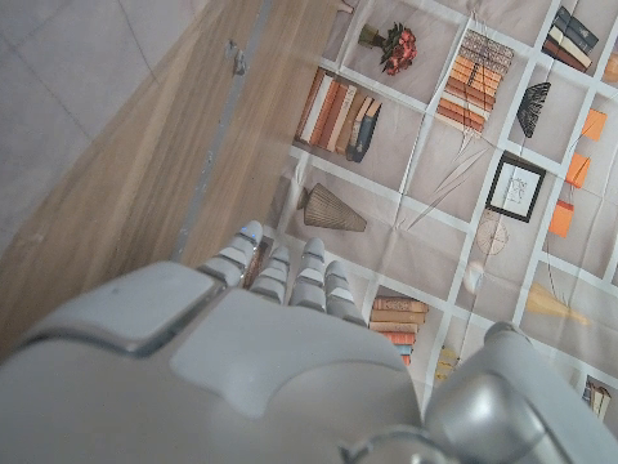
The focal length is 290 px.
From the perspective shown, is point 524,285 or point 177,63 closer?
point 177,63

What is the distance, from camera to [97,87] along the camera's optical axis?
0.149 meters

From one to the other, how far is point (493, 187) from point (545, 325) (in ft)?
0.907

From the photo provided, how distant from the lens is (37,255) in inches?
5.83

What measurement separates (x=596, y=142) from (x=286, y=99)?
625mm

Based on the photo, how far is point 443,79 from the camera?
1.795 feet

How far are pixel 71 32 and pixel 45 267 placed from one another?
9.6 cm

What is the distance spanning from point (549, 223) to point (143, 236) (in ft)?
2.196

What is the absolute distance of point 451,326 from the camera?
52.3 cm

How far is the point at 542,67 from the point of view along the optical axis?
0.534 meters

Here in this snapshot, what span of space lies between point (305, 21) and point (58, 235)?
383mm

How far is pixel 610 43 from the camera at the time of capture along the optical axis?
524 mm

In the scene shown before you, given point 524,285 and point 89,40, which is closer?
point 89,40

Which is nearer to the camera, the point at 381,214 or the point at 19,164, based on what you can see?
the point at 19,164

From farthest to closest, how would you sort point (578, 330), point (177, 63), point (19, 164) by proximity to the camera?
1. point (578, 330)
2. point (177, 63)
3. point (19, 164)

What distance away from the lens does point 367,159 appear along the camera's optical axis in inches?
21.63

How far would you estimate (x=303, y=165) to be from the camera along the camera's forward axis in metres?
0.555

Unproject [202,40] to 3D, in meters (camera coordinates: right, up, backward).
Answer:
(-0.070, 0.120, -0.211)

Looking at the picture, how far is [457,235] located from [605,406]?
1.463 ft

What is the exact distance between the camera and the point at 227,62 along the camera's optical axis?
0.249m

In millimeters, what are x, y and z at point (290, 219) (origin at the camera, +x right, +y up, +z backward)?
(-32, 21, -552)

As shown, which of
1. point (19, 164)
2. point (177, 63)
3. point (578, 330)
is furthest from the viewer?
point (578, 330)

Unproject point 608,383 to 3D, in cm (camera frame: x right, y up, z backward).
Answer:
(60.8, -28.4, -49.6)
